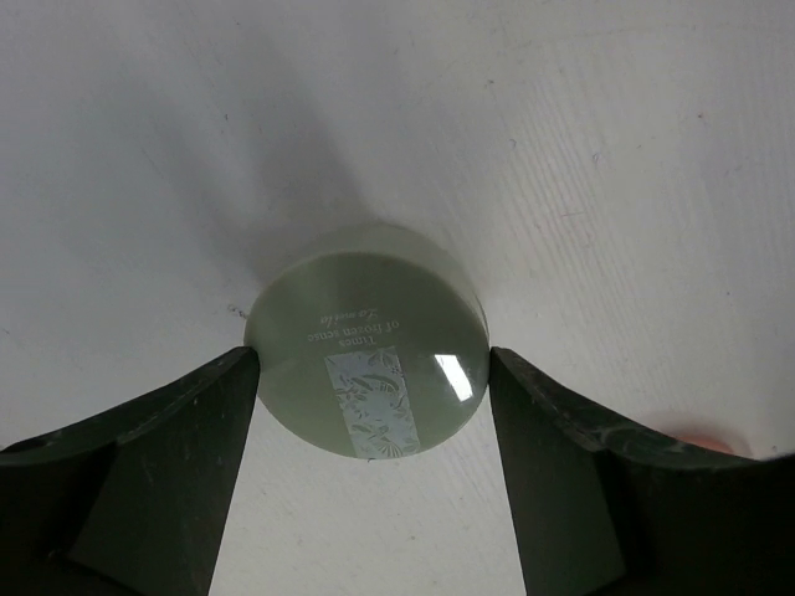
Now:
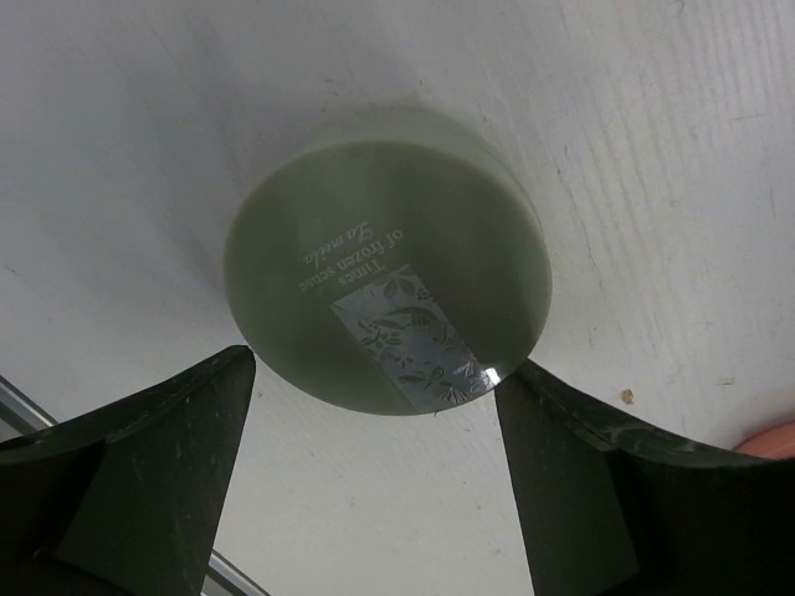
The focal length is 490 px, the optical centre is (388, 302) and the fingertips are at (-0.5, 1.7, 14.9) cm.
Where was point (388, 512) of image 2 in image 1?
[333, 547]
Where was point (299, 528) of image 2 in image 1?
[253, 569]
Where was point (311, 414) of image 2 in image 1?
[261, 453]
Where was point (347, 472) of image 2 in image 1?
[295, 509]
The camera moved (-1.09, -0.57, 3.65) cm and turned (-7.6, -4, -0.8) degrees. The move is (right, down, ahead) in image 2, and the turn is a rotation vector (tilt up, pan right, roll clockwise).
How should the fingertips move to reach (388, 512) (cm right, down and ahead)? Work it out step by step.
Same point in image 1: (333, 547)
Lens distortion: small
Corrected for the turn = (333, 547) rotated by (7.6, 4, 0.8) degrees = (367, 469)
Parallax in y = 469 − 512 = -43 px
Pixels from centre = 469 − 302 = 167 px
Depth = (focal length × move down − pixels from centre × move ahead) ÷ parallax = (490 × (-0.57) − 167 × 3.65) ÷ (-43) = (-279.3 − 609.55) ÷ (-43) = -888.85 ÷ (-43) = 20.7 cm
Right of the camera = (x − centre x) × depth ÷ focal length = (388 − 388) × 20.7 ÷ 490 = 0.0 cm
Down from the camera = (y − centre y) × depth ÷ focal length = (512 − 302) × 20.7 ÷ 490 = 8.9 cm
From the fingertips = (right, down, depth) − fingertips = (0.0, 8.9, 20.7) − (-0.5, 1.7, 14.9) = (0.5, 7.2, 5.8) cm
Between the fingers? no
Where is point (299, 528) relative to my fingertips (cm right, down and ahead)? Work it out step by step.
Same point in image 1: (253, 569)
Lens distortion: small
Corrected for the turn = (253, 569) rotated by (7.6, 4, 0.8) degrees = (293, 485)
Parallax in y = 485 − 528 = -43 px
Pixels from centre = 485 − 302 = 183 px
Depth = (focal length × move down − pixels from centre × move ahead) ÷ parallax = (490 × (-0.57) − 183 × 3.65) ÷ (-43) = (-279.3 − 667.95) ÷ (-43) = -947.25 ÷ (-43) = 22.0 cm
Right of the camera = (x − centre x) × depth ÷ focal length = (299 − 388) × 22.0 ÷ 490 = -4.0 cm
Down from the camera = (y − centre y) × depth ÷ focal length = (528 − 302) × 22.0 ÷ 490 = 10.1 cm
From the fingertips = (right, down, depth) − fingertips = (-4.0, 10.1, 22.0) − (-0.5, 1.7, 14.9) = (-3.5, 8.4, 7.1) cm
Between the fingers? no
